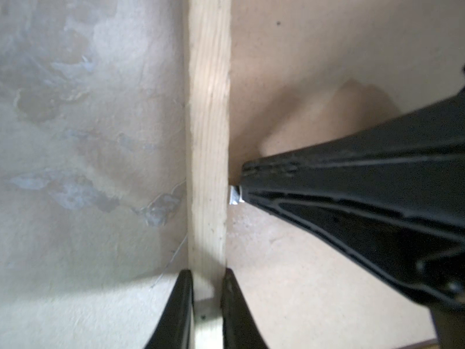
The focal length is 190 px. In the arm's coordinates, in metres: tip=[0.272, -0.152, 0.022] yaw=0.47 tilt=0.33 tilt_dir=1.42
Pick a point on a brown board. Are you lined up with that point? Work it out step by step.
Brown board: at (300, 60)
Spot straight below the gripper: (204, 281)
Gap right in the picture ~ 0.045 m
Gap up in the picture ~ 0.096 m
Picture right, in the arm's axes = (cos(yaw), sin(yaw)) = (cos(0.47), sin(0.47)) = (0.892, 0.453)
Picture up, in the arm's axes = (-sin(yaw), cos(yaw)) = (-0.453, 0.892)
Move = gap right * picture right + gap up * picture up = 0.045 * (0.892, 0.453) + 0.096 * (-0.453, 0.892) = (-0.003, 0.106) m
Target = tip + move = (0.272, -0.152) + (-0.003, 0.106) = (0.269, -0.046) m
Distance to move = sqrt((-0.003)**2 + 0.106**2) = 0.106 m
Lined up (within 0.02 m)? 0.106 >= 0.02, so no
